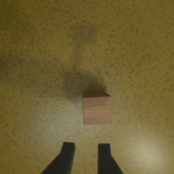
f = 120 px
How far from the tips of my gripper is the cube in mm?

91 millimetres

